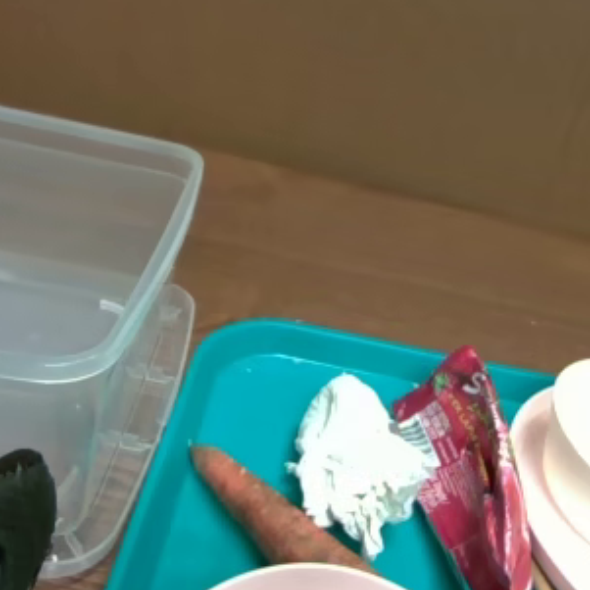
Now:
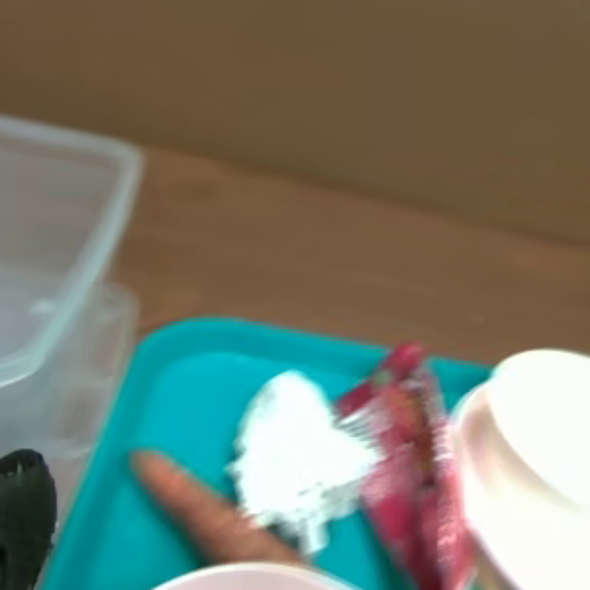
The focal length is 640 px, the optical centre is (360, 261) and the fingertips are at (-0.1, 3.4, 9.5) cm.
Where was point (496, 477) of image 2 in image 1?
[555, 486]
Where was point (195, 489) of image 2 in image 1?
[255, 487]
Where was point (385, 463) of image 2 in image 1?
[443, 468]
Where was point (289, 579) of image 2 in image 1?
[350, 580]
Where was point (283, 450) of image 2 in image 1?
[342, 452]
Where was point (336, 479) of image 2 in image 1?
[394, 482]
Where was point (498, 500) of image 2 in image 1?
[557, 509]
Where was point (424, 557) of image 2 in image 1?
[484, 565]
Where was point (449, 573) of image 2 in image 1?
[509, 582]
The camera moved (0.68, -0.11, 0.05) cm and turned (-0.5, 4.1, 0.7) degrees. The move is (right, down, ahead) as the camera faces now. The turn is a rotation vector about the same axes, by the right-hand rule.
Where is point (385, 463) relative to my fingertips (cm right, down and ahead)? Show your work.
Match in image 1: (443, 468)
Lens distortion: small, but the point shifts too little to triangulate reliably
Depth ~ 30.7 cm
Right of the camera = (x - centre x) * depth / focal length = (385 - 360) * 30.7 / 640 = 1.2 cm
Down from the camera = (y - centre y) * depth / focal length = (463 - 261) * 30.7 / 640 = 9.7 cm
Offset = (right, down, depth) - fingertips = (1.2, 9.7, 30.7) - (-0.1, 3.4, 9.5) = (1.3, 6.3, 21.2) cm
Between the fingers? no
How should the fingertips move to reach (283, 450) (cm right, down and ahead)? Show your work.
Match in image 1: (342, 452)
Lens distortion: small
Corrected for the turn = (342, 452) rotated by (0.5, -4.1, -0.7) degrees = (298, 447)
Shift in x = 298 - 283 = 15 px
Pixels from centre = 298 - 360 = -62 px
Depth = (focal length * move right - pixels from centre * move ahead) / shift = (640 * 0.68 - (-62) * 0.05) / 15 = (435.2 - (-3.1)) / 15 = 438.3 / 15 = 29.2 cm
Right of the camera = (x - centre x) * depth / focal length = (283 - 360) * 29.2 / 640 = -3.5 cm
Down from the camera = (y - centre y) * depth / focal length = (450 - 261) * 29.2 / 640 = 8.6 cm
Offset = (right, down, depth) - fingertips = (-3.5, 8.6, 29.2) - (-0.1, 3.4, 9.5) = (-3.4, 5.2, 19.7) cm
Between the fingers? no
